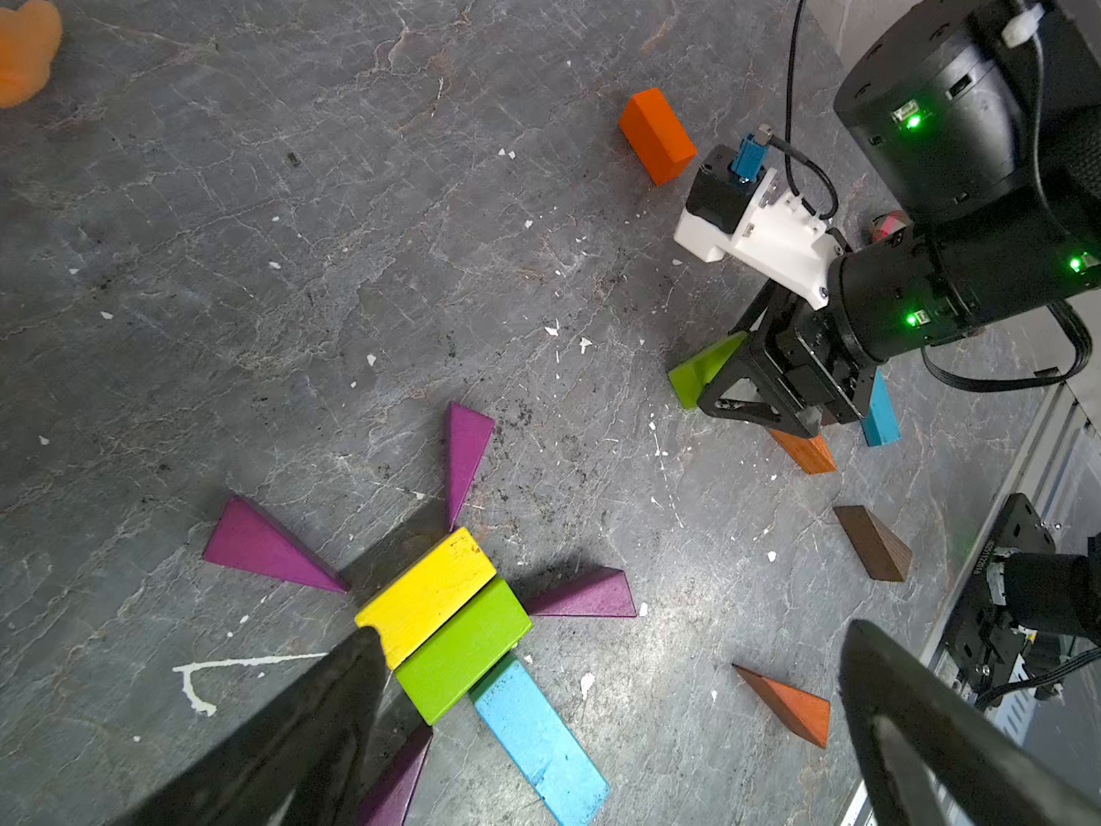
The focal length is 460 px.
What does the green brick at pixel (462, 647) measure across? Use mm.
30 millimeters
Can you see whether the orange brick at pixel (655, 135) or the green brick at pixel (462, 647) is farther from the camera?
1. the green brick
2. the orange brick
2
